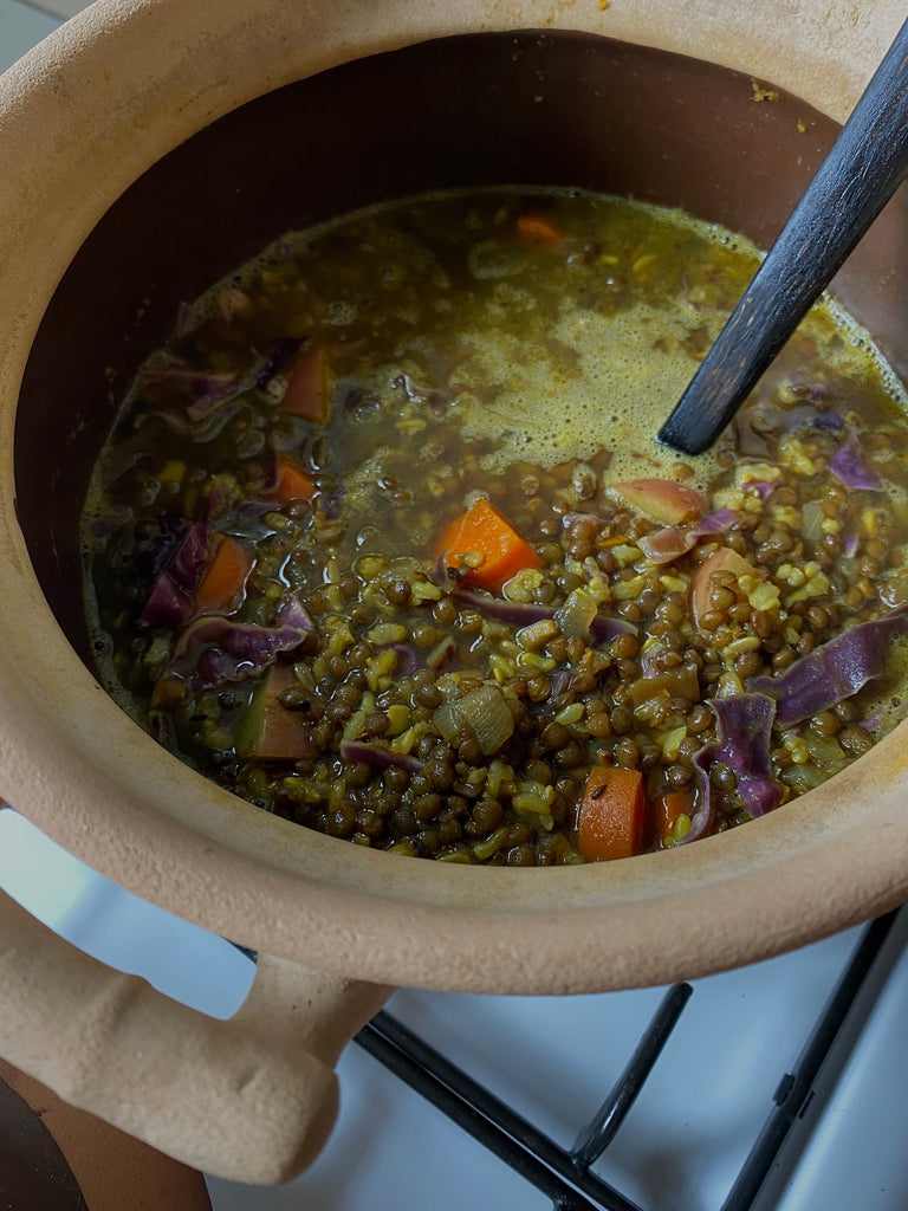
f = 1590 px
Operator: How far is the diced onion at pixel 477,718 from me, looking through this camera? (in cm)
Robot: 35.0 centimeters
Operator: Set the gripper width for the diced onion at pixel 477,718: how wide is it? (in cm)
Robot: 1.7 centimeters
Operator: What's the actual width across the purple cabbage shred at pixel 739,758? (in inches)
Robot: 0.6 inches
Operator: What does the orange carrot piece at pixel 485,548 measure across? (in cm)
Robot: 1.8 centimeters
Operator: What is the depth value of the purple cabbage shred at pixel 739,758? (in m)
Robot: 0.349 meters
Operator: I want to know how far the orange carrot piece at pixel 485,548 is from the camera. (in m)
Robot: 0.377 meters
